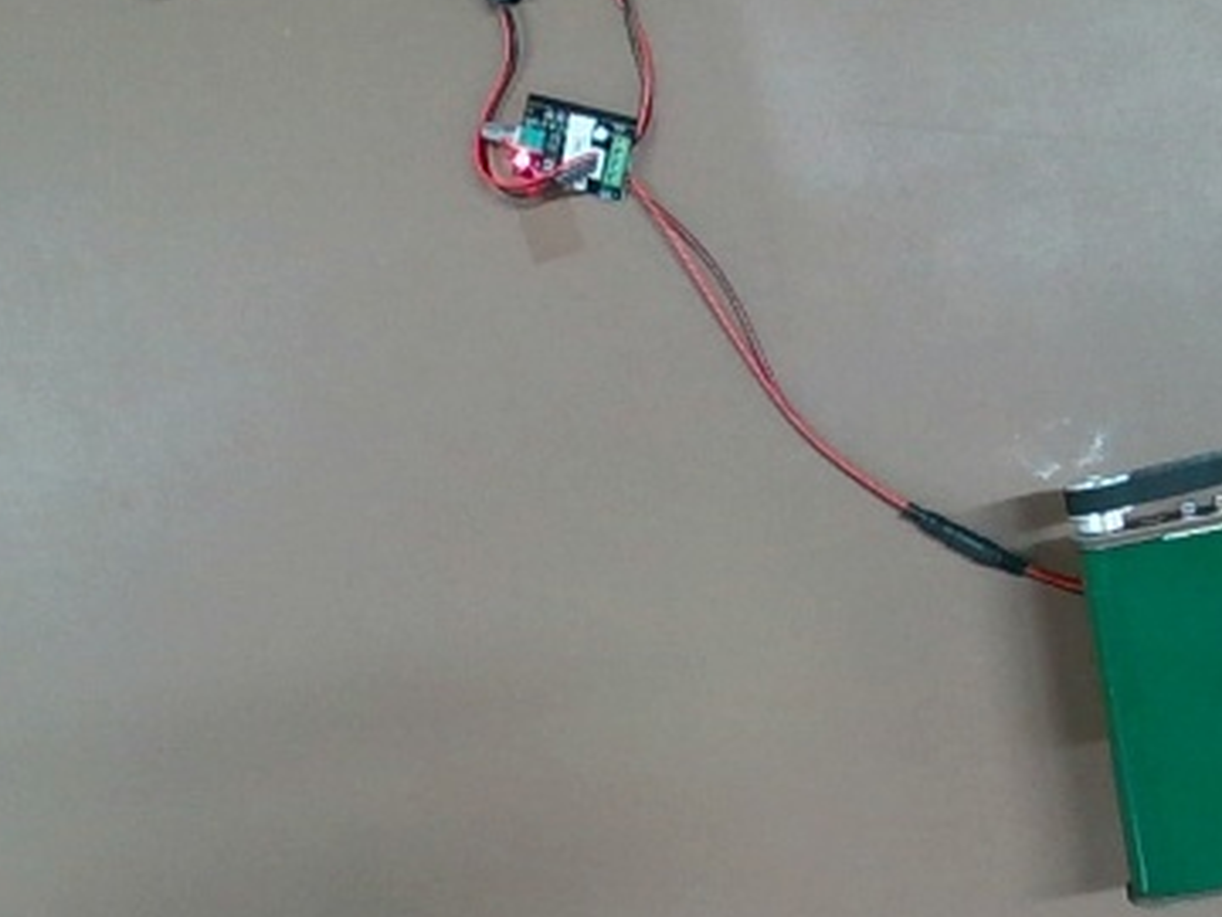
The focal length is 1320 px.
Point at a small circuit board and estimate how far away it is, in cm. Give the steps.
Position in the image: (571, 140)
Endpoints: (518, 133), (630, 161)
Span in pixels = sqrt((630 - 518)^2 + (161 - 133)^2) = 115 px
True span: about 5.0 cm
Depth = focal length * true span / span in pixels = 1320 * 5.0 / 115 = 57.4 cm
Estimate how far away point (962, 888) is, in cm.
62.1
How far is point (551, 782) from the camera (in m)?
0.624
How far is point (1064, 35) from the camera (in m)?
0.553
